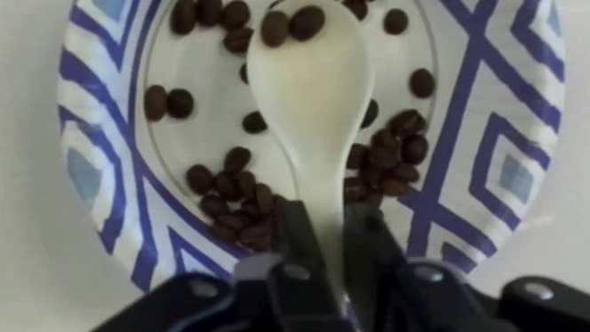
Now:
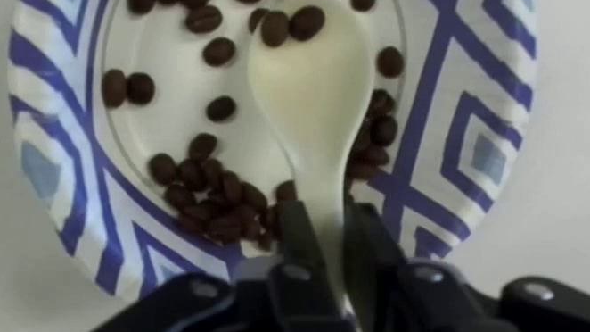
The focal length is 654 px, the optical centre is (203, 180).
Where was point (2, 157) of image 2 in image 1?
[52, 163]
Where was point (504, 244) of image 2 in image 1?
[537, 264]
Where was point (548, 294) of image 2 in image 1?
on the gripper
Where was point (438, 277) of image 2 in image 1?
on the gripper
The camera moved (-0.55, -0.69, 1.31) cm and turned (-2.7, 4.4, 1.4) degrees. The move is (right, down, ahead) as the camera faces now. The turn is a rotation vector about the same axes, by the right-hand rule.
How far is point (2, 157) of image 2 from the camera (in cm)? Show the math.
In image 1: (52, 163)
Lens distortion: small
With the camera's turn undone = (52, 163) rotated by (2.7, -4.4, -1.4) degrees = (-3, 136)
Shift in y = 136 - 157 = -21 px
Pixels from centre = 136 - 180 = -44 px
Depth = (focal length * move down - pixels from centre * move ahead) / shift = (654 * (-0.69) - (-44) * 1.31) / (-21) = (-451.26 - (-57.64)) / (-21) = -393.62 / (-21) = 18.7 cm
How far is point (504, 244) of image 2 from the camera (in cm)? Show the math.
In image 1: (537, 264)
Lens distortion: small
With the camera's turn undone = (537, 264) rotated by (2.7, -4.4, -1.4) degrees = (476, 223)
Shift in x = 476 - 504 = -28 px
Pixels from centre = 476 - 203 = 273 px
Depth = (focal length * move right - pixels from centre * move ahead) / shift = (654 * (-0.55) - 273 * 1.31) / (-28) = (-359.7 - 357.63) / (-28) = -717.33 / (-28) = 25.6 cm
